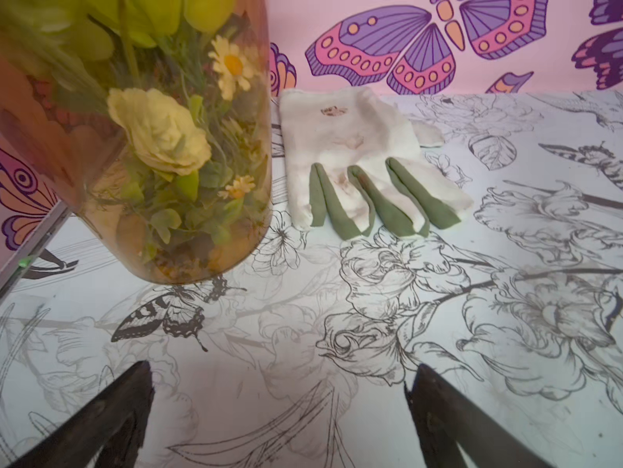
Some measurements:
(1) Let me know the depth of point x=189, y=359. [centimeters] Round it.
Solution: ~16 cm
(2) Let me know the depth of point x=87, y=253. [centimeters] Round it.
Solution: ~20 cm
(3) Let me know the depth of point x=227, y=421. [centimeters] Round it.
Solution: ~14 cm
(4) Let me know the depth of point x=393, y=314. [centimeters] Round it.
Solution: ~18 cm
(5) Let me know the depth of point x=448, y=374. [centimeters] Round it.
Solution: ~16 cm
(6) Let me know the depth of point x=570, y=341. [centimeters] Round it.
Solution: ~18 cm
